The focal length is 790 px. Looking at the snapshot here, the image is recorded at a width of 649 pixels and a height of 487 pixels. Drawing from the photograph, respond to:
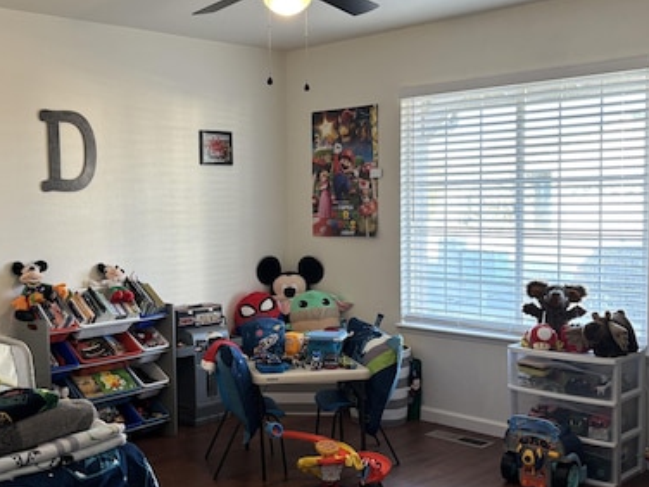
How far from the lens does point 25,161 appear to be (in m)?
4.57

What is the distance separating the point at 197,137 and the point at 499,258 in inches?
87.5

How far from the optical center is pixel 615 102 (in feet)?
15.2

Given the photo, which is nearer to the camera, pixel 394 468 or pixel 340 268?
pixel 394 468

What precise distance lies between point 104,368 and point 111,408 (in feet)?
0.82

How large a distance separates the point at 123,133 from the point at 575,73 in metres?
2.79

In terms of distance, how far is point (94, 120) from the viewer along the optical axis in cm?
493

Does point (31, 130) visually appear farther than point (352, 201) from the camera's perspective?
No

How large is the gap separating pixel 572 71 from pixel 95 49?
2887 mm

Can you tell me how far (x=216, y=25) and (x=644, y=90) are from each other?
2583 mm

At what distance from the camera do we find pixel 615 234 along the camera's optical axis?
4677 millimetres

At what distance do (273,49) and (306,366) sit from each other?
108 inches

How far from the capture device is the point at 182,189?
5.49m

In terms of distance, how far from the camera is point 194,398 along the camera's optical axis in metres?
5.25

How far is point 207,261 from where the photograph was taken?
569 cm

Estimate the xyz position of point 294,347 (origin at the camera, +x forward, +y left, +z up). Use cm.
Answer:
(457, 18, -60)

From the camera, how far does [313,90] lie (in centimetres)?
606

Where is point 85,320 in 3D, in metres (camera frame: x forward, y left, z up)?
(4.69, 1.45, -0.47)

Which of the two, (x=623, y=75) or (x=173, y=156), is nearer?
(x=623, y=75)

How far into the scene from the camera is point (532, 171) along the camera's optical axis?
499 cm

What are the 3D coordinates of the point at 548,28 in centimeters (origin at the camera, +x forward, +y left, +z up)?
(482, -130, 127)
